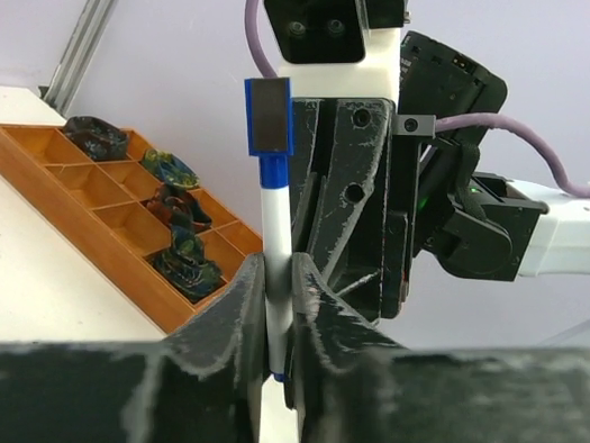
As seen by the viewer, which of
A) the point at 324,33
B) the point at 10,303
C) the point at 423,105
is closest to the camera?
the point at 324,33

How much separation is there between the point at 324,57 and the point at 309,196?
0.225 ft

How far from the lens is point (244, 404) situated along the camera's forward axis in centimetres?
8.3

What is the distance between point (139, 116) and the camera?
78.0cm

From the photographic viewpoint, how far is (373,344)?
7.8 cm

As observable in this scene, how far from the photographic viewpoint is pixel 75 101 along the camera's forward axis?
81.5 centimetres

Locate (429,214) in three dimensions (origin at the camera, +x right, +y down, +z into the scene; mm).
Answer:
(84, -5, 277)

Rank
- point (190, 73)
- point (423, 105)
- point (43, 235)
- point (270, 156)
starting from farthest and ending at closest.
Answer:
point (190, 73), point (43, 235), point (423, 105), point (270, 156)

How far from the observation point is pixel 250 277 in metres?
0.120

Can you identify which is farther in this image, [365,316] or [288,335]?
[365,316]

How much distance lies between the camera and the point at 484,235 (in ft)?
0.892

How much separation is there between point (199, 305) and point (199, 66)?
0.436 meters

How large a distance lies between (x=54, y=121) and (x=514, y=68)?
2.352ft

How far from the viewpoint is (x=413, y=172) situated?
201 millimetres

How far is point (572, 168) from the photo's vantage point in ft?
1.987

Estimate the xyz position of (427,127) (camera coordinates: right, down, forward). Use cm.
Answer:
(5.8, -4.1, 19.1)

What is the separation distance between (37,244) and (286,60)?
402 mm

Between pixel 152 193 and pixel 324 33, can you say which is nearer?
pixel 324 33

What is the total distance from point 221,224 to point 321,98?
534mm

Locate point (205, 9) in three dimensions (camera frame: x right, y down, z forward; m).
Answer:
(-0.149, -0.351, 0.707)

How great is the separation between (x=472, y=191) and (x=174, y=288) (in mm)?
326

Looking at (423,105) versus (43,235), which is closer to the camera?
(423,105)

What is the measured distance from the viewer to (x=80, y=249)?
50.7cm
